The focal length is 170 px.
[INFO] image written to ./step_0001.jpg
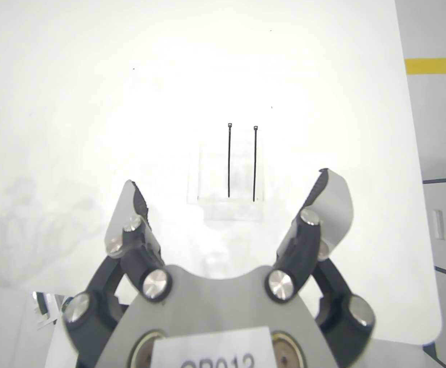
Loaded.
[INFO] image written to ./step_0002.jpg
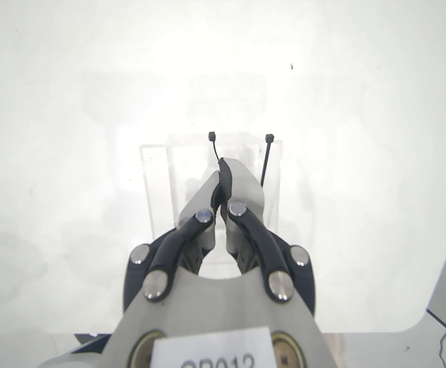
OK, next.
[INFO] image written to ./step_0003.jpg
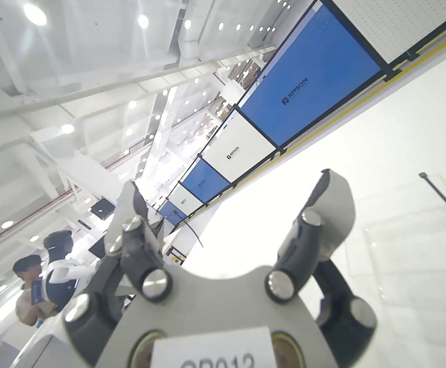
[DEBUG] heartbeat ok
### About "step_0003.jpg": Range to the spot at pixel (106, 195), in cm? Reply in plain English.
The spot at pixel (106, 195) sits about 530.3 cm away.

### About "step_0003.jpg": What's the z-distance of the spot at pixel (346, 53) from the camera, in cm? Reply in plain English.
It's roughly 162.2 cm from the lens.

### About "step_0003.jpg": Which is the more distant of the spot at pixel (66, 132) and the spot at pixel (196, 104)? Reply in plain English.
I think the spot at pixel (196, 104).

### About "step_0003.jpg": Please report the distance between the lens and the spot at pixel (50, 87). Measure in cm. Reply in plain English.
Roughly 536.5 cm.

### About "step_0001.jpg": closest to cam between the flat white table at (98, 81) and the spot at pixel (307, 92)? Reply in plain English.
The spot at pixel (307, 92) is the nearer one.

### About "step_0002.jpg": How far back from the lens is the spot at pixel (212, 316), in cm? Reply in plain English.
6.6 cm or so.

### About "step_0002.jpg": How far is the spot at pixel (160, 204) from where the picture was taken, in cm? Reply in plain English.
It's roughly 15.9 cm from the lens.

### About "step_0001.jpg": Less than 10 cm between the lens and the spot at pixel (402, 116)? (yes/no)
No

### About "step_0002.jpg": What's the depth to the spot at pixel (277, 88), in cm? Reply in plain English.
12.7 cm.

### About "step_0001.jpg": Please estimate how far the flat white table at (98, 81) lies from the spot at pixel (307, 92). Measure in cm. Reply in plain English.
Somewhere around 35.3 cm.

